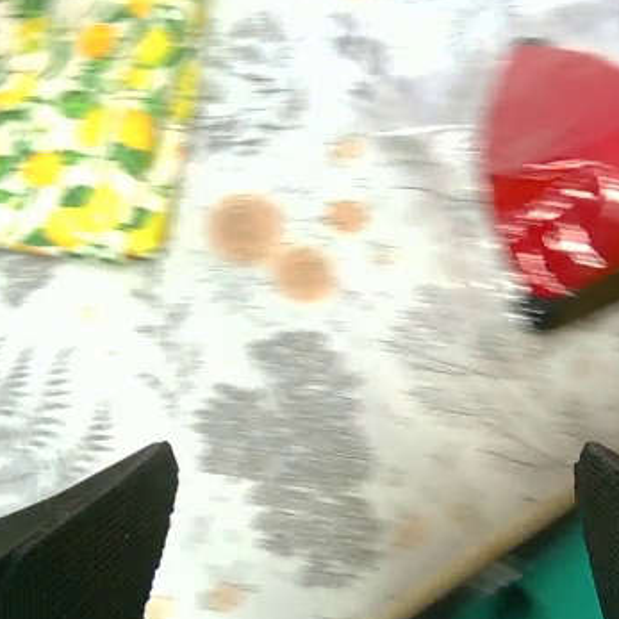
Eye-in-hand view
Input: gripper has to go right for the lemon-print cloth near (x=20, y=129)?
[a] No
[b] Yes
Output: [a] No
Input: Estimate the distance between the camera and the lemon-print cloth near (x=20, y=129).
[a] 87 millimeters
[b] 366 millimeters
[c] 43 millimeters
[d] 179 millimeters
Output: [b] 366 millimeters
